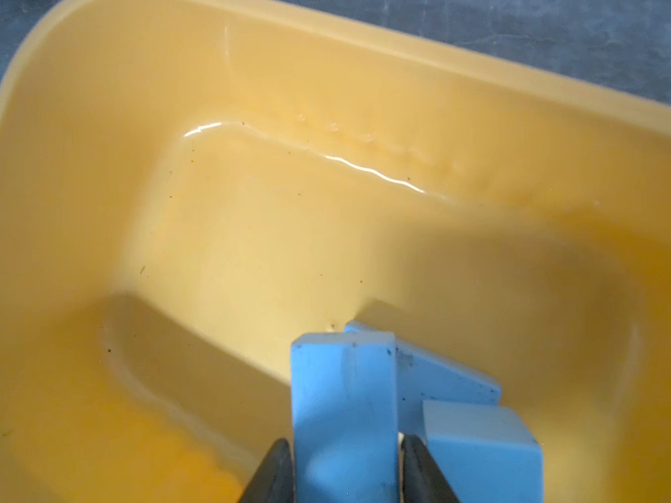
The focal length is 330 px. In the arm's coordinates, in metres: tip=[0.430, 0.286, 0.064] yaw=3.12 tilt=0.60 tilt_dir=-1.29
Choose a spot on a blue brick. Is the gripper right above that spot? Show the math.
Blue brick: at (343, 390)
Spot straight below the gripper: (347, 453)
Error right in the image ~ 0.001 m
Error up in the image ~ 0.019 m
Image right, in the arm's axes = (cos(yaw), sin(yaw)) = (cos(3.12), sin(3.12)) = (-1.000, 0.022)
Image up, in the arm's axes = (-sin(yaw), cos(yaw)) = (-0.022, -1.000)
Move = error right * image right + error up * image up = 0.001 * (-1.000, 0.022) + 0.019 * (-0.022, -1.000) = (-0.001, -0.019) m
Goal = tip + move = (0.430, 0.286) + (-0.001, -0.019) = (0.429, 0.267) m
Length of the move = sqrt((-0.001)**2 + (-0.019)**2) = 0.019 m
Lined up (within 0.02 m)? 0.019 < 0.02, so yes
